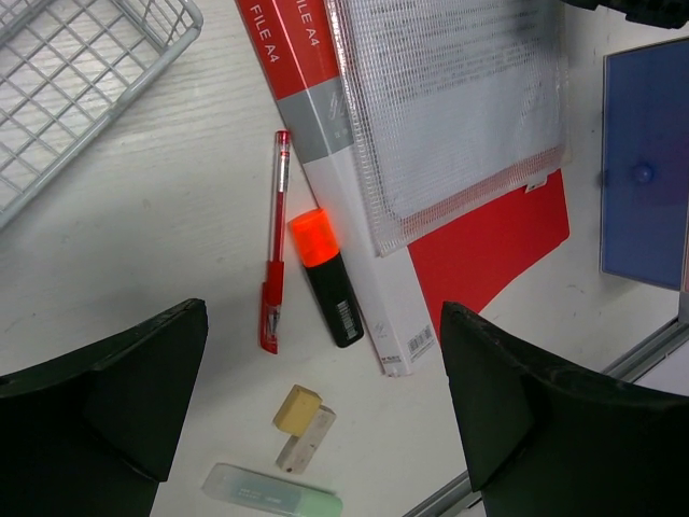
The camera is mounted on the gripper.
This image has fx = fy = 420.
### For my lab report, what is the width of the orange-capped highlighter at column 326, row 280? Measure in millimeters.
My estimate is 27 millimeters.

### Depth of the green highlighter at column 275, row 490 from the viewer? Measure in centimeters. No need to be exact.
Somewhere near 31 centimeters.

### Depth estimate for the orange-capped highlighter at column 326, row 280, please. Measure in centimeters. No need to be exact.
The camera is 29 centimeters from the orange-capped highlighter at column 326, row 280.

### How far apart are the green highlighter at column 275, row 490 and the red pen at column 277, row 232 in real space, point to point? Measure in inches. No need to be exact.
It's about 8 inches.

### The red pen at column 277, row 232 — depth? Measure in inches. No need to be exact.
Maybe 11 inches.

